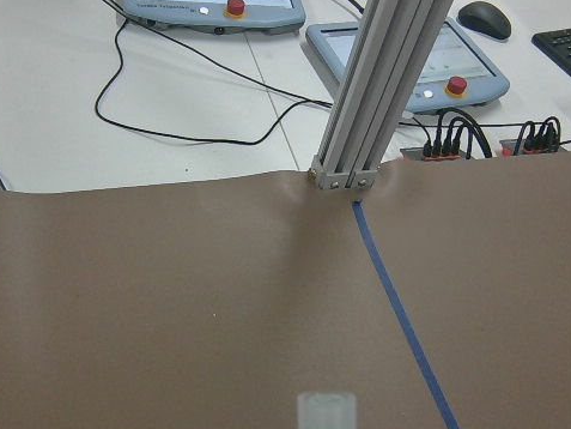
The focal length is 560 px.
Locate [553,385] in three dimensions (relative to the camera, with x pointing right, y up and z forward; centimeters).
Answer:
(24.3, -15.5, 49.6)

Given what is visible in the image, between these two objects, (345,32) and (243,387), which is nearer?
(243,387)

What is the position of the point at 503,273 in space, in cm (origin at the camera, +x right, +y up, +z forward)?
(22.5, -6.1, 57.0)

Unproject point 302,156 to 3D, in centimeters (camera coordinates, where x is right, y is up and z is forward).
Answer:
(2.3, 8.1, 77.8)

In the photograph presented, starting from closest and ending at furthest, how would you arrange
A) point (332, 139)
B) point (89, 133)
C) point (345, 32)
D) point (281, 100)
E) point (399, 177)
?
point (332, 139)
point (399, 177)
point (89, 133)
point (281, 100)
point (345, 32)

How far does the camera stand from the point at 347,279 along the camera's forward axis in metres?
0.528

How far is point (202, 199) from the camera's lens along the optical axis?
1.828 ft

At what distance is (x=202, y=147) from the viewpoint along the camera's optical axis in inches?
29.70

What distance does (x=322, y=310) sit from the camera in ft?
1.645

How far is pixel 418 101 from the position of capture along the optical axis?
0.855m

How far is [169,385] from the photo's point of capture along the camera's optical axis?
432 mm

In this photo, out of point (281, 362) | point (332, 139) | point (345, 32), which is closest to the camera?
point (281, 362)

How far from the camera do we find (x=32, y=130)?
2.360 ft

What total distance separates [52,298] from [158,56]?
507 millimetres

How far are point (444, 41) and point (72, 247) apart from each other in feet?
2.486

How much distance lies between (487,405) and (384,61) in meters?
0.308

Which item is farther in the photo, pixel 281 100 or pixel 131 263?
pixel 281 100

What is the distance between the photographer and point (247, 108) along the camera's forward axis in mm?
822

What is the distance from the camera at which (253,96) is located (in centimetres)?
84.2

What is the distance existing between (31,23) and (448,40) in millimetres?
689

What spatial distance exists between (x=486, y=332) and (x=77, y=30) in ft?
2.393

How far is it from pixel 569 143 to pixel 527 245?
0.367 metres

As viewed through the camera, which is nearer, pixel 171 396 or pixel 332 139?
pixel 171 396
